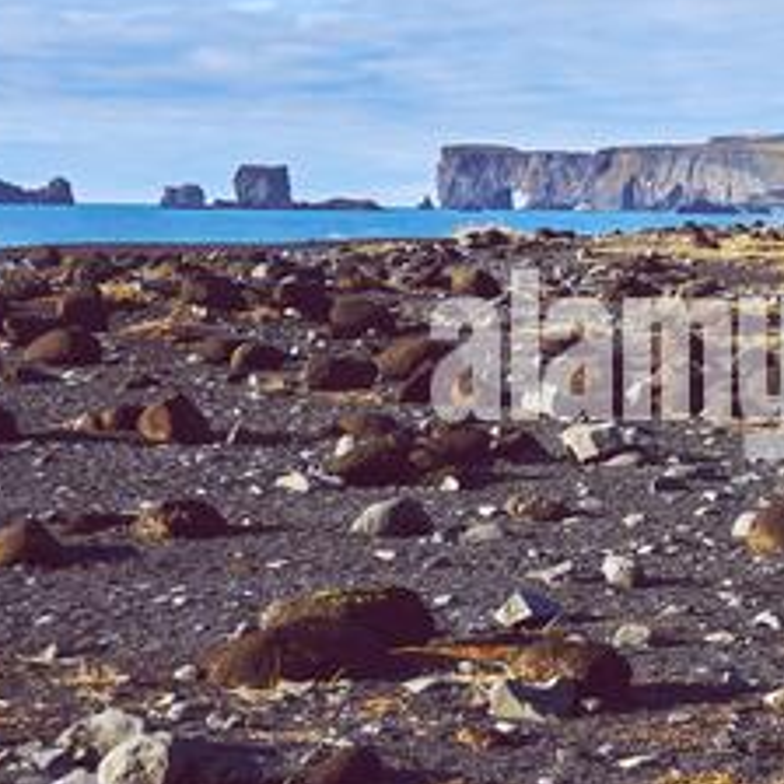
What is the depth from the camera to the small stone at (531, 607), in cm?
1036.7
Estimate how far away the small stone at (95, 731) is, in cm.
782.4
